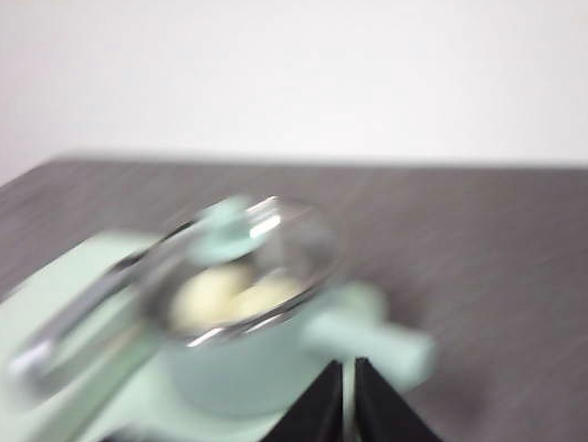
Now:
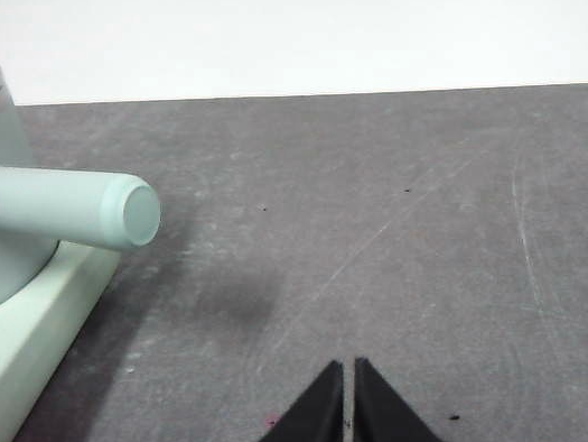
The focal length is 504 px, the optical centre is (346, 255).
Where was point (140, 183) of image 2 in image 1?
[428, 344]
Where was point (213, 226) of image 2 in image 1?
[438, 312]
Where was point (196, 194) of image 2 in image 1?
[424, 279]
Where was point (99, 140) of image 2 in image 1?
[347, 210]
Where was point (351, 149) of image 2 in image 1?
[560, 241]
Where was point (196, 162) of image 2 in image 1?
[423, 241]
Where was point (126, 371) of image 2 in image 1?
hidden
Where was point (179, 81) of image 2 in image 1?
[408, 153]
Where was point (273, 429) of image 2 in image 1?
on the gripper
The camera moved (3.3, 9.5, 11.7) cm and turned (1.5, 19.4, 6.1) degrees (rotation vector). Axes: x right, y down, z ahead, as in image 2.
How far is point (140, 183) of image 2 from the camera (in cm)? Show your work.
In image 1: (428, 344)
Lens distortion: small
Corrected for the turn = (428, 344) rotated by (-1.5, -19.4, -6.1) degrees = (266, 358)
Parallax in y = 358 - 183 = 175 px
Pixels from centre = 358 - 255 = 103 px
Depth = (focal length * move down - pixels from centre * move ahead) / parallax = (504 * 9.5 - 103 * 11.7) / 175 = (4788 - 1205.1) / 175 = 3582.9 / 175 = 20.5 cm
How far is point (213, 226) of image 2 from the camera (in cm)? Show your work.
In image 1: (438, 312)
Lens distortion: small
Corrected for the turn = (438, 312) rotated by (-1.5, -19.4, -6.1) degrees = (272, 324)
Parallax in y = 324 - 226 = 98 px
Pixels from centre = 324 - 255 = 69 px
Depth = (focal length * move down - pixels from centre * move ahead) / parallax = (504 * 9.5 - 69 * 11.7) / 98 = (4788 - 807.3) / 98 = 3980.7 / 98 = 40.6 cm
